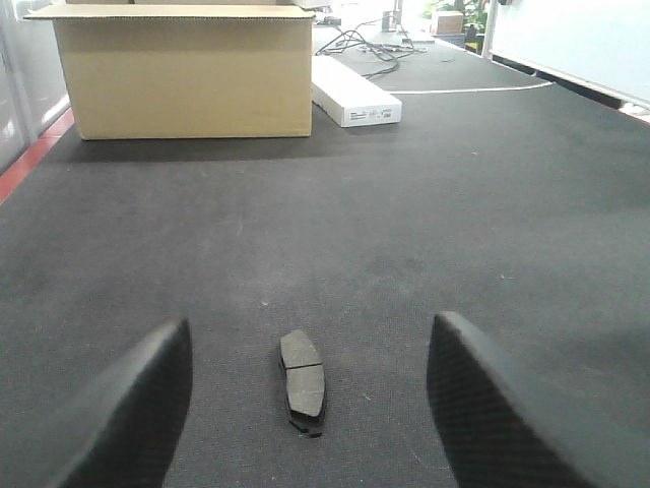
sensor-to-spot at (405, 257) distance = 24.3 inches
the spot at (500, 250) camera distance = 24.9 inches
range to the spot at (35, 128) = 40.5 inches
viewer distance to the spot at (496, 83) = 56.9 inches
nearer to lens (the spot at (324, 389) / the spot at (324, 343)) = the spot at (324, 389)
